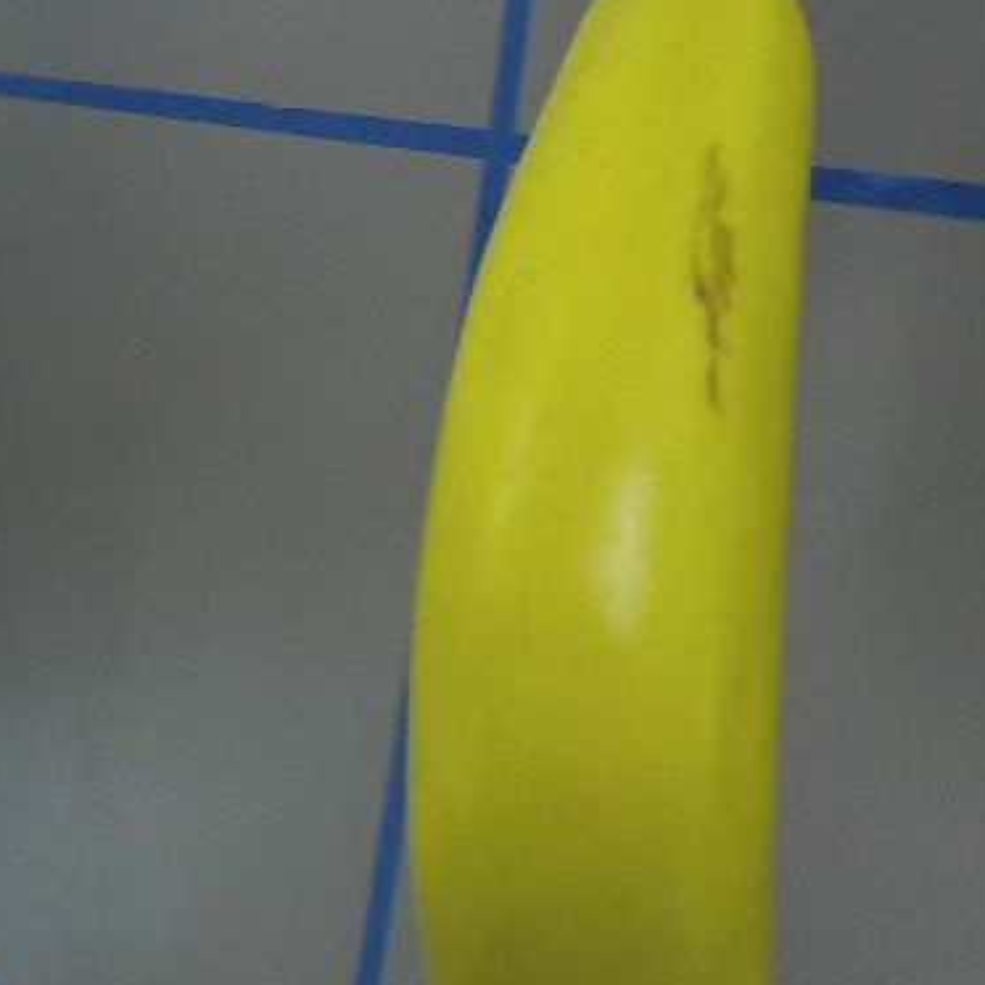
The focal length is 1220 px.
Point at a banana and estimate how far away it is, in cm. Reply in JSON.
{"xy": [595, 650], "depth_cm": 11.6}
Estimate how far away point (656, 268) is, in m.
0.13
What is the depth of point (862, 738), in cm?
35.7
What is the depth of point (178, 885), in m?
0.49
